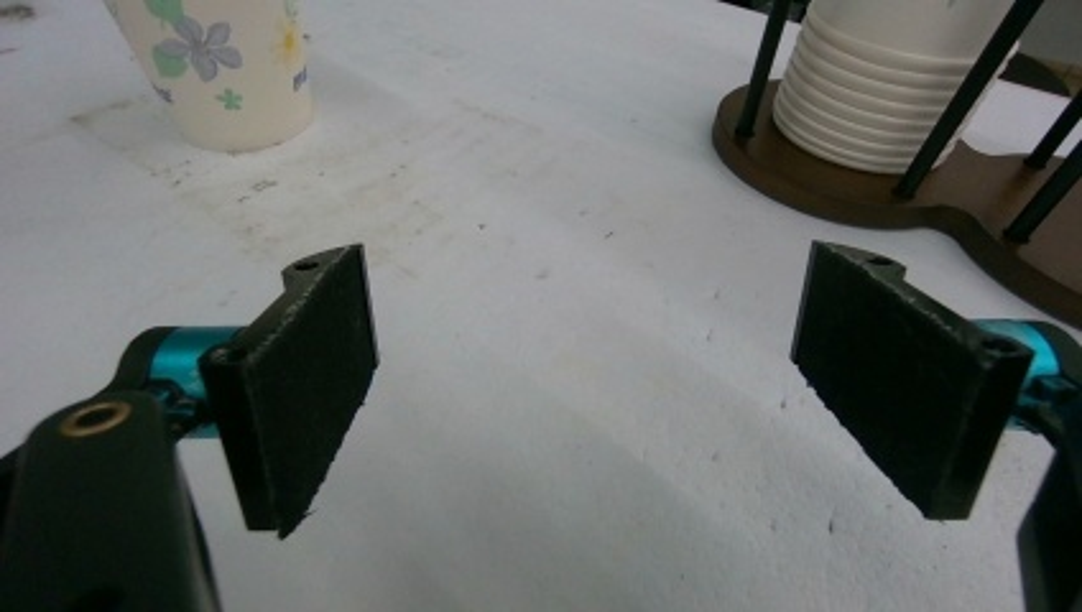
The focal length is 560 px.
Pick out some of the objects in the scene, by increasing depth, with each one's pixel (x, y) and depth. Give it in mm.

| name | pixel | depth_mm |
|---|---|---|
| white stacked cup | [863, 85] | 194 |
| floral paper cup | [230, 75] | 195 |

